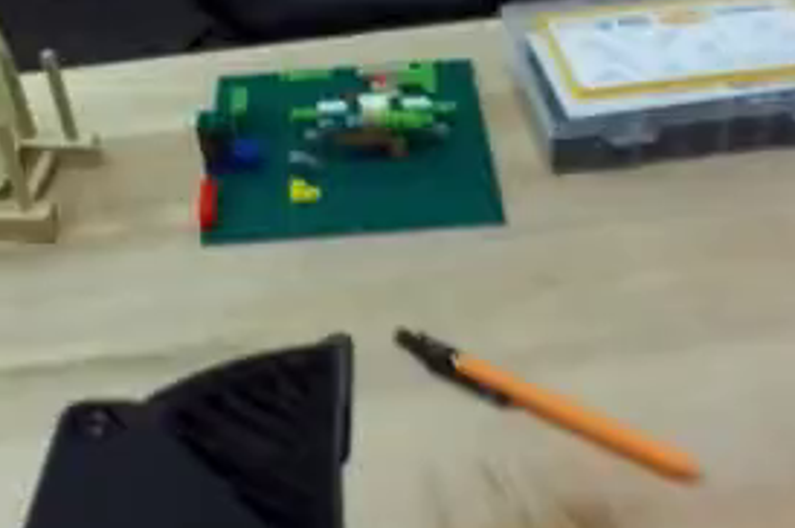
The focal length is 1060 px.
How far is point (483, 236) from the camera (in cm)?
51.5
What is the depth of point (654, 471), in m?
0.416
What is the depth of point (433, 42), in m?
0.632
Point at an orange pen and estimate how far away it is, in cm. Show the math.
Location: (462, 369)
Edges: (396, 340), (696, 472)
Size in the image = √((696 - 396)² + (472 - 340)²) = 328 px
Actual size ≈ 13.6 cm
Depth = focal length · actual size / size in the image = 1060 · 13.6 / 328 = 44.0 cm
